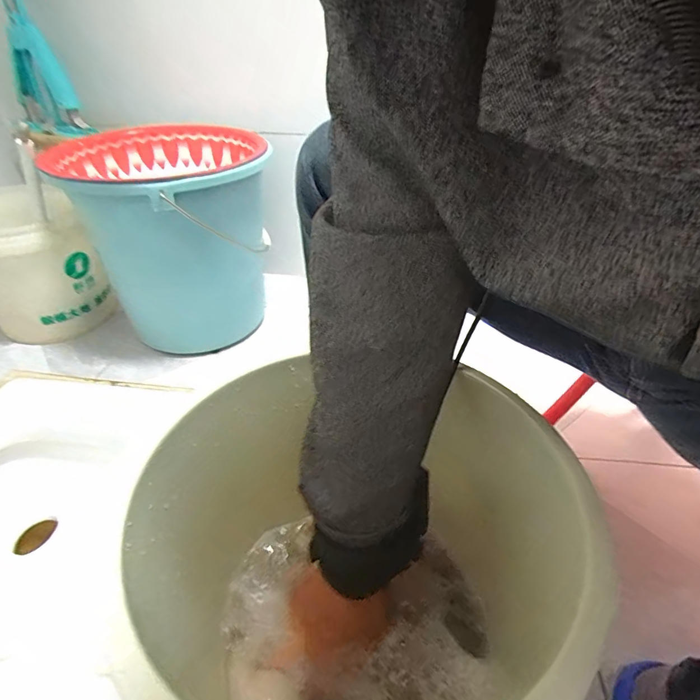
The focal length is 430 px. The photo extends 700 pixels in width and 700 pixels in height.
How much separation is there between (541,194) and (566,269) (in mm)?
35

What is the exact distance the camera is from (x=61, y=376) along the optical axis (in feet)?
3.027

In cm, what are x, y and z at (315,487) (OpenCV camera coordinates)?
(-2.7, 10.7, 33.5)

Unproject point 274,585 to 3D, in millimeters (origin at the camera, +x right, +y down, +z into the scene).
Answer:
(-78, 243, 444)

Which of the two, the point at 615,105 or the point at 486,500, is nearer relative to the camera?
the point at 615,105

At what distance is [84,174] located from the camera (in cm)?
86.4

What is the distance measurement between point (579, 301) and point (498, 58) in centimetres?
10.3

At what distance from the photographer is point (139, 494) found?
301 millimetres

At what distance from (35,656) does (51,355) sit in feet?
2.149

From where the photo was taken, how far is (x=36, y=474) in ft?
2.755

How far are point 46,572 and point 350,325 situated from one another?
2.664 ft

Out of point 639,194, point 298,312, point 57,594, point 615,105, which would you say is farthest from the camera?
point 298,312

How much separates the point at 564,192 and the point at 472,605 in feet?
1.376

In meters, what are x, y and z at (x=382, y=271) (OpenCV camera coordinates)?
(0.018, -0.043, 0.236)

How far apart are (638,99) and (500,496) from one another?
0.418 meters

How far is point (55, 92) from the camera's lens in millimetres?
1007

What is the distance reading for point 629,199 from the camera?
16.2 centimetres

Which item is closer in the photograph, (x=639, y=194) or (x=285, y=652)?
(x=639, y=194)

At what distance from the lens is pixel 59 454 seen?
0.871 m

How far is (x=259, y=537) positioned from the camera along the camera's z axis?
1.613ft

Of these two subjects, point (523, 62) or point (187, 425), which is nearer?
point (523, 62)

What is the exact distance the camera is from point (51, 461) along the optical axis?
0.860 meters

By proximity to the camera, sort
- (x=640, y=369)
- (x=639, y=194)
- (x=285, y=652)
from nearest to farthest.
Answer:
1. (x=639, y=194)
2. (x=640, y=369)
3. (x=285, y=652)
